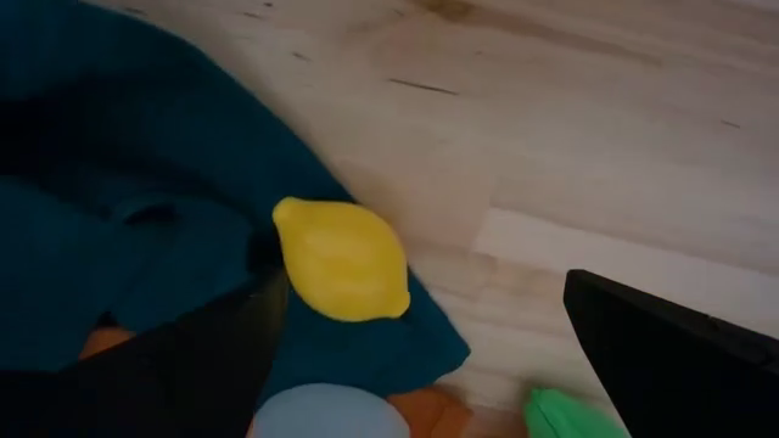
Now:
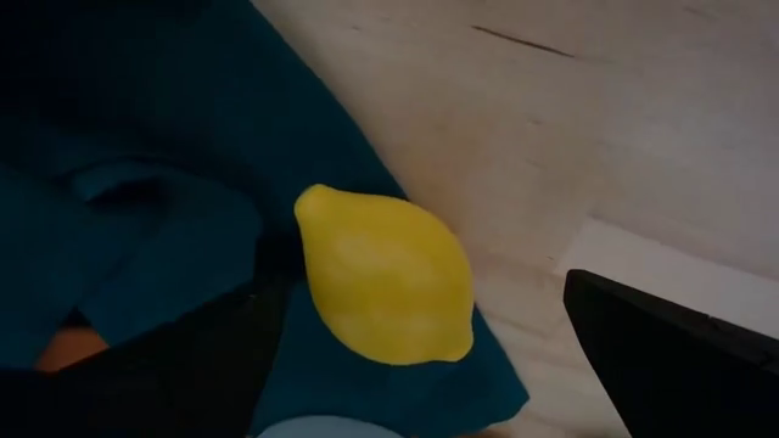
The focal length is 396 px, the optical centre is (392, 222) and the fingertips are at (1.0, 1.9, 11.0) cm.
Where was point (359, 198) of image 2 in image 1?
[319, 204]
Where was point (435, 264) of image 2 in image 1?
[371, 245]
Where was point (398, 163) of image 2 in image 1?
[345, 176]
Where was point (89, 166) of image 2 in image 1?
[120, 198]
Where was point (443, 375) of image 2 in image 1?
[399, 335]
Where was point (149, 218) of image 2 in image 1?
[164, 234]
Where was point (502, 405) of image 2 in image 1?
[448, 358]
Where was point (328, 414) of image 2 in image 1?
[314, 382]
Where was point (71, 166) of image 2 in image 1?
[107, 198]
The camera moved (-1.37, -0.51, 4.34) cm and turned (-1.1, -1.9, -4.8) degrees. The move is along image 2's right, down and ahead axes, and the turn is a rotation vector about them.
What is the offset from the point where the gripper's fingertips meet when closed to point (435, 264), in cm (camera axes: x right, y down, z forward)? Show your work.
In image 1: (371, 245)
Lens distortion: small
Without the rotation = (371, 245) rotated by (1.1, 1.9, 4.8) degrees = (383, 236)
Disparity in x = 383 - 435 = -52 px
Pixels from centre = 383 - 392 = -9 px
Depth = (focal length * move right - pixels from centre * move ahead) / disparity = (396 * (-1.37) - (-9) * 4.34) / (-52) = (-542.52 - (-39.06)) / (-52) = -503.46 / (-52) = 9.7 cm
Right of the camera = (x - centre x) * depth / focal length = (435 - 392) * 9.7 / 396 = 1.1 cm
Down from the camera = (y - centre y) * depth / focal length = (264 - 222) * 9.7 / 396 = 1.0 cm
From the fingertips = (right, down, depth) - fingertips = (1.1, 1.0, 9.7) - (1.0, 1.9, 11.0) = (0.1, -0.9, -1.3) cm
If I closed now, would that point be between the fingertips? maybe
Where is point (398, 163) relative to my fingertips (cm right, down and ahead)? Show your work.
In image 1: (345, 176)
Lens distortion: small
Without the rotation = (345, 176) rotated by (1.1, 1.9, 4.8) degrees = (362, 165)
Disparity in x = 362 - 398 = -36 px
Pixels from centre = 362 - 392 = -30 px
Depth = (focal length * move right - pixels from centre * move ahead) / disparity = (396 * (-1.37) - (-30) * 4.34) / (-36) = (-542.52 - (-130.2)) / (-36) = -412.32 / (-36) = 11.5 cm
Right of the camera = (x - centre x) * depth / focal length = (398 - 392) * 11.5 / 396 = 0.2 cm
Down from the camera = (y - centre y) * depth / focal length = (163 - 222) * 11.5 / 396 = -1.7 cm
From the fingertips = (right, down, depth) - fingertips = (0.2, -1.7, 11.5) - (1.0, 1.9, 11.0) = (-0.8, -3.6, 0.5) cm
If I closed now, would that point be between the fingertips? no
